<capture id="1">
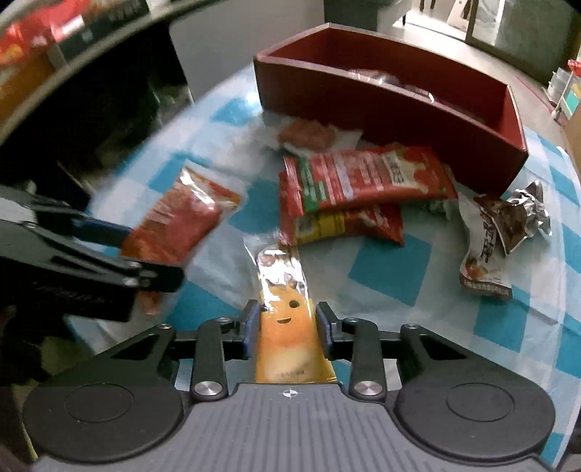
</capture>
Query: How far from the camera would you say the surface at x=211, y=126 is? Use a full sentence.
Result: The distance from the camera to the surface at x=211, y=126 is 292 mm.
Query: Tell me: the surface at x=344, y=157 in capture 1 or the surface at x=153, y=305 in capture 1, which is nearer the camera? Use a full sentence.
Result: Comparing the surface at x=344, y=157 in capture 1 with the surface at x=153, y=305 in capture 1, the nearer to the camera is the surface at x=153, y=305 in capture 1.
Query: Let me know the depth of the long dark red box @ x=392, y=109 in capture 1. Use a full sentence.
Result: From the lens, the long dark red box @ x=392, y=109 in capture 1 is about 210 mm away.
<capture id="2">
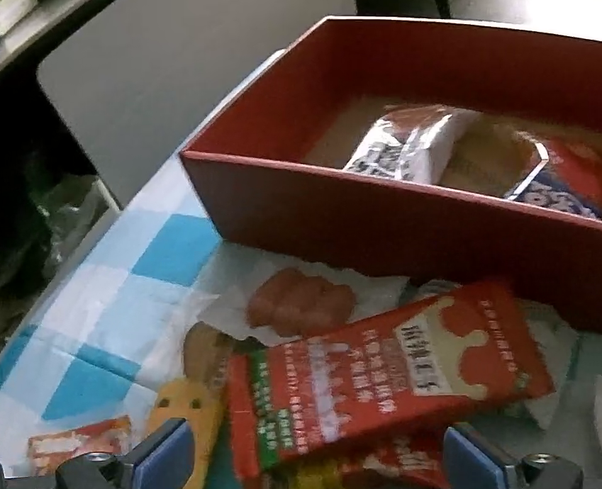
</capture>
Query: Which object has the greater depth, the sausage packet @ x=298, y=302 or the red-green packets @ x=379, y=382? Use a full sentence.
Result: Of the sausage packet @ x=298, y=302 and the red-green packets @ x=379, y=382, the more remote from the camera is the sausage packet.
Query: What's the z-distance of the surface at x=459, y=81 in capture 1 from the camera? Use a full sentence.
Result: The surface at x=459, y=81 in capture 1 appears at a camera distance of 269 mm.
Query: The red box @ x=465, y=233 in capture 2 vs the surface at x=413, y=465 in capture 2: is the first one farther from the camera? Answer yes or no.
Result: yes
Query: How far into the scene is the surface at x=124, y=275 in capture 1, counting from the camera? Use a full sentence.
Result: The distance from the camera to the surface at x=124, y=275 in capture 1 is 105 mm.
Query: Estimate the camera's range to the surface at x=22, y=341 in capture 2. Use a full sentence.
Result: The depth of the surface at x=22, y=341 in capture 2 is 340 mm.
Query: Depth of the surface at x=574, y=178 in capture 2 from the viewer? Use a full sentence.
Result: The camera is separated from the surface at x=574, y=178 in capture 2 by 267 mm.
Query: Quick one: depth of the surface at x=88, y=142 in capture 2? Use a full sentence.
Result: Relative to the camera, the surface at x=88, y=142 in capture 2 sits at a depth of 489 mm.
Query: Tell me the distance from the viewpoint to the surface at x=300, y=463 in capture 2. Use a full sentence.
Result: The z-distance from the camera to the surface at x=300, y=463 in capture 2 is 203 mm.
